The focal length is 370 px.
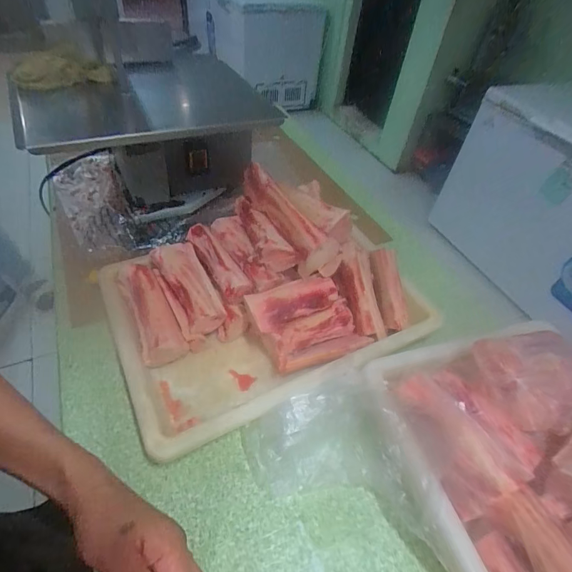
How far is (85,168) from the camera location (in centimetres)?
113.7

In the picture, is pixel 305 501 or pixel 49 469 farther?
pixel 305 501

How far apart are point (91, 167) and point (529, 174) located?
2105 mm

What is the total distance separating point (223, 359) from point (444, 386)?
1.326 feet

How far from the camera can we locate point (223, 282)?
0.740 metres

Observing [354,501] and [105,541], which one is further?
[354,501]

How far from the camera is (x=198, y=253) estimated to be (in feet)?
2.567

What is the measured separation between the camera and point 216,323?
72.1cm

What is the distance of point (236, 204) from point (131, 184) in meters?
0.557

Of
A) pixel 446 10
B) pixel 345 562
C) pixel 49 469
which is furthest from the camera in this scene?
pixel 446 10

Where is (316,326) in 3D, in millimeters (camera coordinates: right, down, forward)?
(60, 80, 727)

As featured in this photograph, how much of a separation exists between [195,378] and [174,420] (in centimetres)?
8.8

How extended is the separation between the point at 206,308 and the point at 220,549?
392 millimetres

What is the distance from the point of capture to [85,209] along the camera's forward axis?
3.244ft

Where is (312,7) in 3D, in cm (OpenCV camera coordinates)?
(15.6, -163.3, 214.9)

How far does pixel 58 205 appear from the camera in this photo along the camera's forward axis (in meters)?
1.013

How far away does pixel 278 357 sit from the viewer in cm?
66.2

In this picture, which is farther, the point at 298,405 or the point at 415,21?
the point at 415,21

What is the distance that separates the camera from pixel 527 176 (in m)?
1.988

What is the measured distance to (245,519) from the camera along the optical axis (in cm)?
54.2

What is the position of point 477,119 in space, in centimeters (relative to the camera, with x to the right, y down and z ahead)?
(98.4, -85.5, 188.4)

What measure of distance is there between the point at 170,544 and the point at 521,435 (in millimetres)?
524

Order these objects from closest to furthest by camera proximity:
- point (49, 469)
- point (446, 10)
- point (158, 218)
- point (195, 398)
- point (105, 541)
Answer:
point (105, 541)
point (49, 469)
point (195, 398)
point (158, 218)
point (446, 10)
